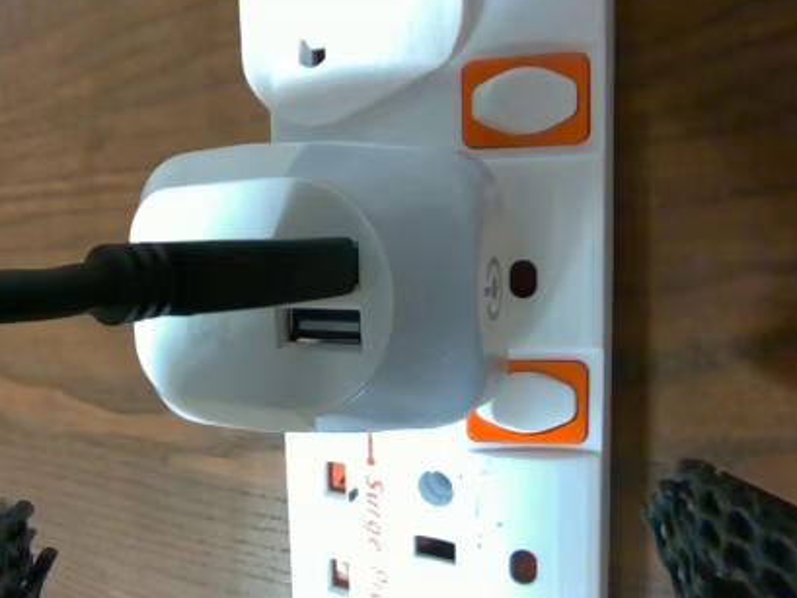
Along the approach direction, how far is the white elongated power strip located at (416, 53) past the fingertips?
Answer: 0.051 metres
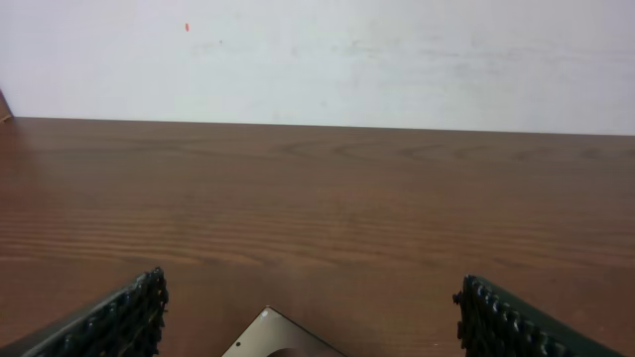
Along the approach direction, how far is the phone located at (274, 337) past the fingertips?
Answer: 0.096 metres
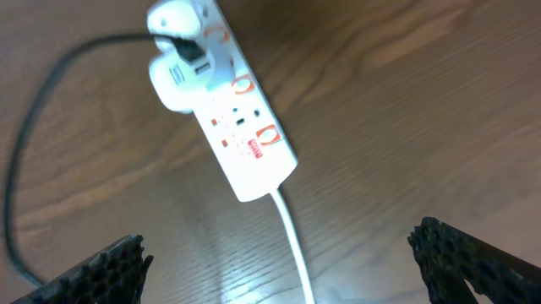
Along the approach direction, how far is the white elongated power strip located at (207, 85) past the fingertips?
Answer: 0.157 metres
